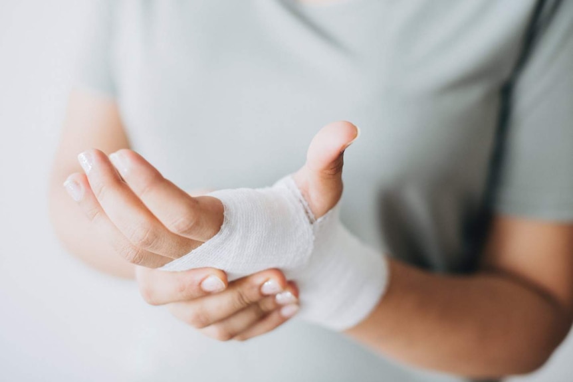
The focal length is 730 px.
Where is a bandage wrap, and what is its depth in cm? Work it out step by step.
Location: (295, 252)
Opposite edges: (209, 194), (383, 291)
Apparent size = √((383 − 209)² + (291 − 194)²) = 199 px
Actual size ≈ 12.5 cm
Depth = focal length × actual size / apparent size = 730 × 12.5 / 199 = 45.9 cm
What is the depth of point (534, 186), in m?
0.62
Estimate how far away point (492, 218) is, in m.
0.67
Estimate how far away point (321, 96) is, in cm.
57.2
